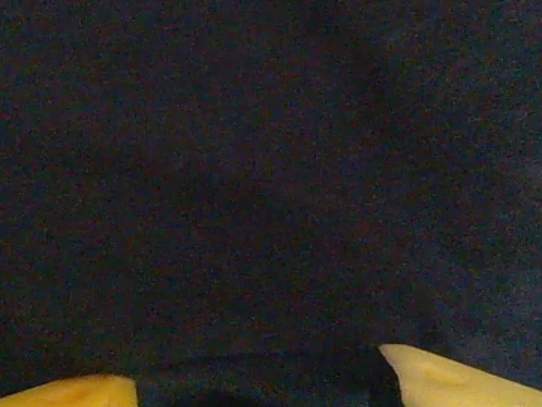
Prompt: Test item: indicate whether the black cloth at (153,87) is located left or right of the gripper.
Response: left

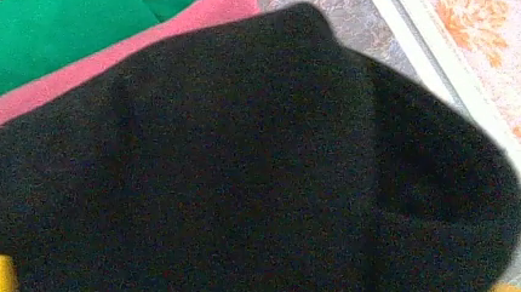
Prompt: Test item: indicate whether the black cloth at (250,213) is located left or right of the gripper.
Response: right

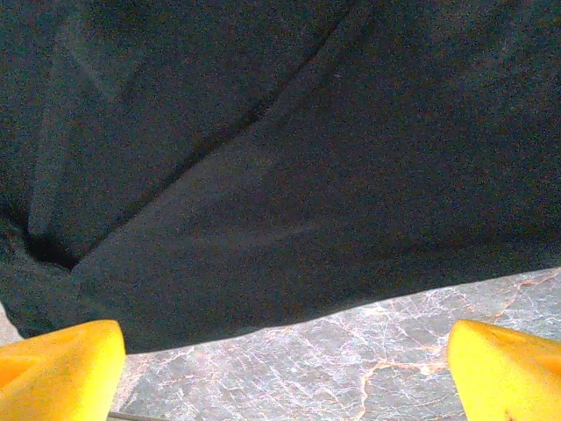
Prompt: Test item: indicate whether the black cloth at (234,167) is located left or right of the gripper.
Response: left

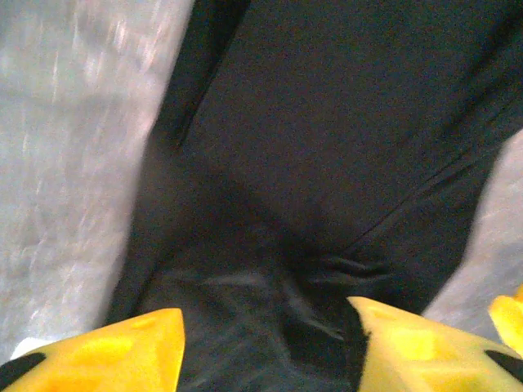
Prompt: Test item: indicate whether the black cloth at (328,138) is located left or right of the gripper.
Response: right

